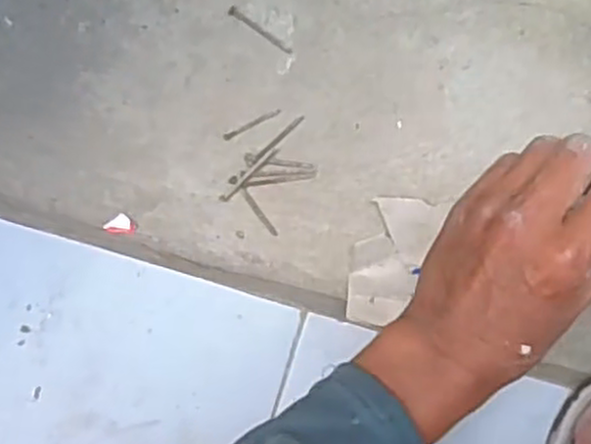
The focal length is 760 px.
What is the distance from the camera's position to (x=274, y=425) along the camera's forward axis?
0.349m

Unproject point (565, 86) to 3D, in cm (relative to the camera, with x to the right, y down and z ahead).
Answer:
(17.9, -9.1, 51.0)

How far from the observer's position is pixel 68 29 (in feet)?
1.672

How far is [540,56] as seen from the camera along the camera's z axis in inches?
19.97

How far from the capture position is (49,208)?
0.525 m

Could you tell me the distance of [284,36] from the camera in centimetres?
50.7

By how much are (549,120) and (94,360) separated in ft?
1.141

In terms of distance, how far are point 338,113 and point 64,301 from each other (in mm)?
224

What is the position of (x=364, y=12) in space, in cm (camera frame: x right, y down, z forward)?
(4.5, -14.0, 50.3)

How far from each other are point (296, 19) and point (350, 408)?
10.79 inches

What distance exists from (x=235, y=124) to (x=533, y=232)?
24.7cm

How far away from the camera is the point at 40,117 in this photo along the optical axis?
52.1 cm

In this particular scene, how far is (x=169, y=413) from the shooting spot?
51.7cm

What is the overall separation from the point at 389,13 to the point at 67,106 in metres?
0.229

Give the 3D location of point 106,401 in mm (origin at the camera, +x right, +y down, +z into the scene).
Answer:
(-130, 123, 520)

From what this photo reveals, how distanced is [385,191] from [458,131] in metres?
0.064

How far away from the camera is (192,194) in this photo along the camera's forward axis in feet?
1.732

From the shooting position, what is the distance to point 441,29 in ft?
1.652
